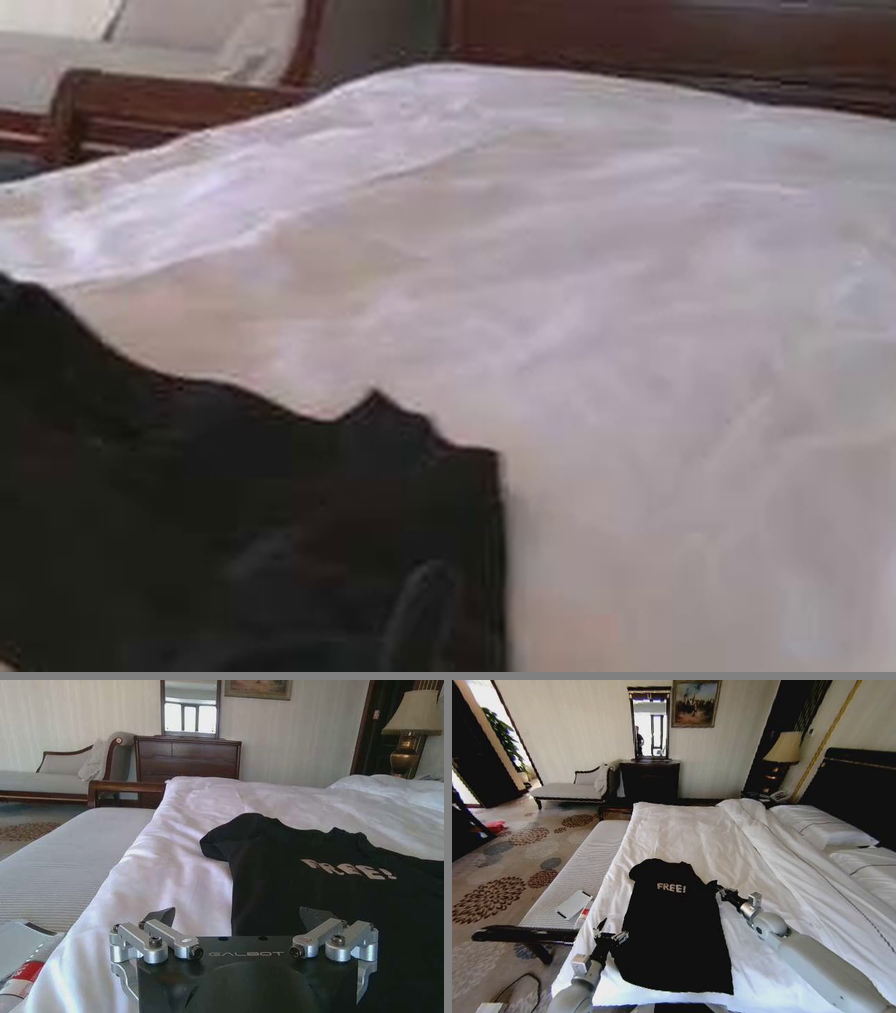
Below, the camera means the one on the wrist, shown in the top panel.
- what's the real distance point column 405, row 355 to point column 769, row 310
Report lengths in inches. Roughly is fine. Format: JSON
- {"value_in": 8}
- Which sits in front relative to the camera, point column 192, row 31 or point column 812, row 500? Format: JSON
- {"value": "point column 812, row 500"}
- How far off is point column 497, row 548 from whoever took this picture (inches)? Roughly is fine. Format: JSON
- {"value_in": 17}
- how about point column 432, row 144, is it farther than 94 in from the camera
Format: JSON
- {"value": false}
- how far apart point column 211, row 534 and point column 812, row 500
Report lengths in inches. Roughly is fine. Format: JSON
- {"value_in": 9}
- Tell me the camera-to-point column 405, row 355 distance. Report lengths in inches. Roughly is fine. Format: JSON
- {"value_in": 24}
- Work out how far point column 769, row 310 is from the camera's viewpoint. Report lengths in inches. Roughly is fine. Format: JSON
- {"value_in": 27}
